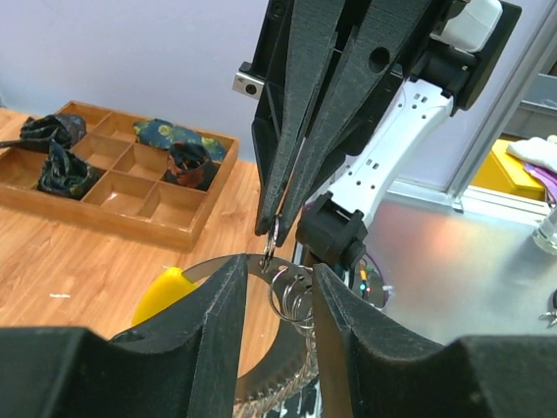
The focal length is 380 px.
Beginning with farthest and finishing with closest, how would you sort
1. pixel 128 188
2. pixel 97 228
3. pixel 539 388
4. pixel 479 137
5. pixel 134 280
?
pixel 479 137
pixel 128 188
pixel 97 228
pixel 134 280
pixel 539 388

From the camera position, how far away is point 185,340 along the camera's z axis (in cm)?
6.9

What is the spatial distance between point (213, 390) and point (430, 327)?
21.53 inches

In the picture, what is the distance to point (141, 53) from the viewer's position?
72.8 cm

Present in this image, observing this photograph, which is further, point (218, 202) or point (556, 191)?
point (556, 191)

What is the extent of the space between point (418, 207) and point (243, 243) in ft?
1.201

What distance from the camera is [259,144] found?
0.611ft

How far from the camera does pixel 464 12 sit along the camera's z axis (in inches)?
14.53

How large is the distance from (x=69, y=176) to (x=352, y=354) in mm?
622

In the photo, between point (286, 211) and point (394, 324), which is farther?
point (286, 211)

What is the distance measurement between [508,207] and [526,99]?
5.000ft

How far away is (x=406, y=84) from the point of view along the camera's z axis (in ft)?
1.613

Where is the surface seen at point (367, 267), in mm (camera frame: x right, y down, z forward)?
(141, 93, 608)

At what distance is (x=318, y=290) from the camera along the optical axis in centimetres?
11.5

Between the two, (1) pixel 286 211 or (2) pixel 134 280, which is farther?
(2) pixel 134 280

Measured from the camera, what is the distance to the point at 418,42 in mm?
174

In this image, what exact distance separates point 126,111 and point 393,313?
0.661m

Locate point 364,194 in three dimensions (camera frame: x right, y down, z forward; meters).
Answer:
(0.106, -0.017, 0.476)

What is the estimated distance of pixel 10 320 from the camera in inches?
18.50

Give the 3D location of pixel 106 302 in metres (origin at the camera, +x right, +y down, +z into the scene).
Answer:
(-0.231, 0.126, 0.508)

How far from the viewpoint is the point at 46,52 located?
2.494 feet

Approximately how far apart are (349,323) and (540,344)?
0.053 meters

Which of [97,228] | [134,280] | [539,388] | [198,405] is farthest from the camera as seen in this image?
[97,228]
